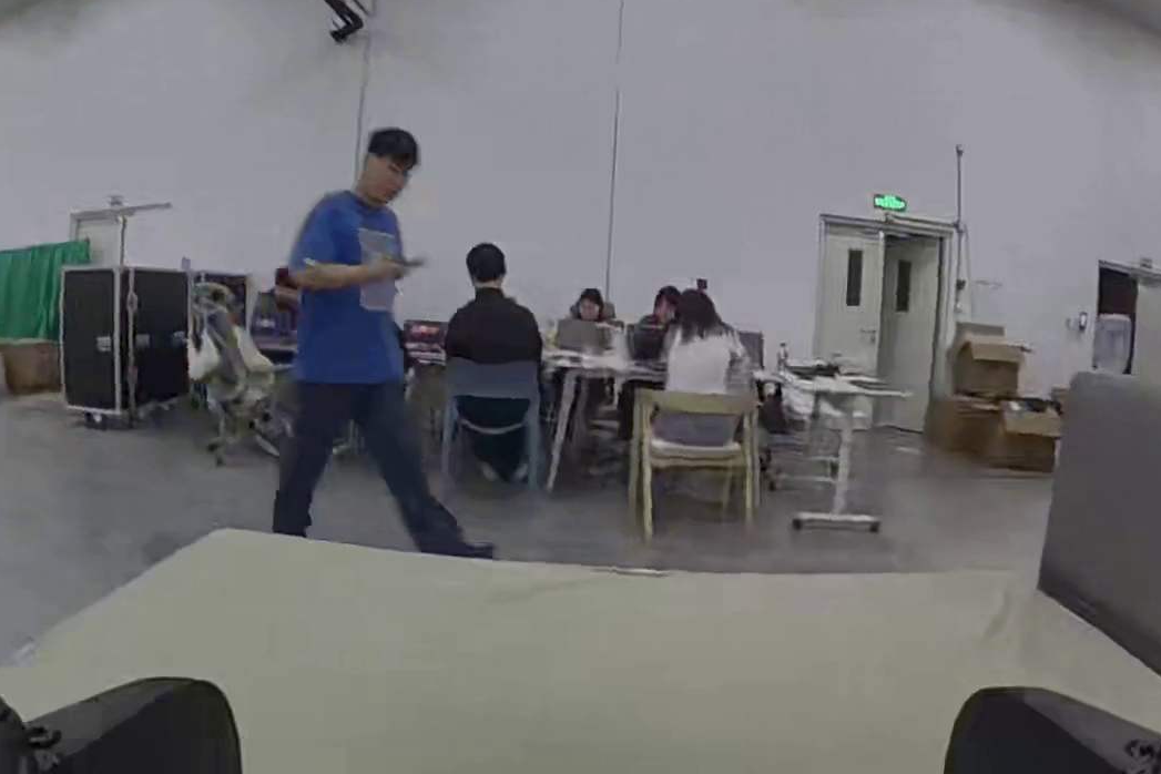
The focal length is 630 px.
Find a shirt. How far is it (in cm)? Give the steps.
Position in the image: (491, 333)
Edge pixels: (448, 326), (537, 326)
Size in the image = 537 - 448 = 89 px
Physical size ≈ 44.2 cm
Depth = focal length * physical size / size in the image = 630 * 44.2 / 89 = 312.9 cm
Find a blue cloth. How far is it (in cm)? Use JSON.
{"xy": [344, 333], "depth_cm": 213.9}
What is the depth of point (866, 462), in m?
4.804
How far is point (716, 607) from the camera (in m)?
1.190
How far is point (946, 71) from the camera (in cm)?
561.3
